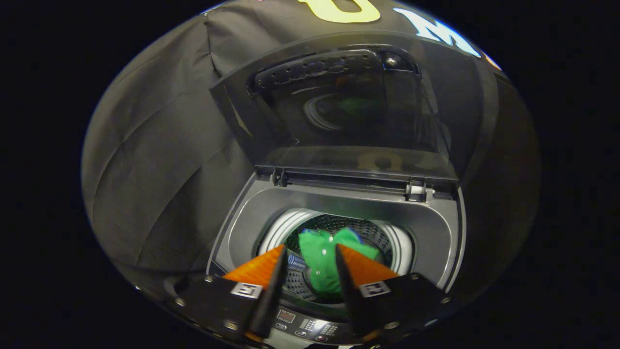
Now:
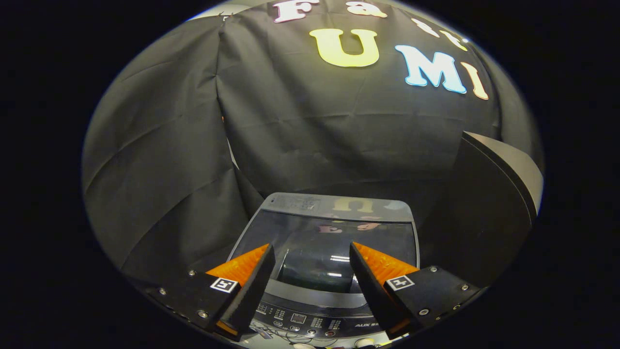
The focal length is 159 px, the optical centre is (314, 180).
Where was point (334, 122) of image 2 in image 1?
hidden
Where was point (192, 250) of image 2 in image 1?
[209, 226]
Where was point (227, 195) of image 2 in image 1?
[239, 162]
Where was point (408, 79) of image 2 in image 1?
[419, 35]
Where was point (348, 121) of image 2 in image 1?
hidden
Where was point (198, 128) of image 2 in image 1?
[199, 101]
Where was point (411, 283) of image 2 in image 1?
on the gripper
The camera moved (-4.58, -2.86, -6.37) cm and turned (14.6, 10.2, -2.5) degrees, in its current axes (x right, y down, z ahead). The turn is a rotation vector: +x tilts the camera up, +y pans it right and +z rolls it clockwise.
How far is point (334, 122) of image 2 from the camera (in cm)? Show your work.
Same point in image 1: hidden, so can't triangulate
Estimated depth ≈ 64.2 cm
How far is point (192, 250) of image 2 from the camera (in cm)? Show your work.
Same point in image 1: (209, 226)
Lens distortion: too large to triangulate
Estimated depth ≈ 47.8 cm
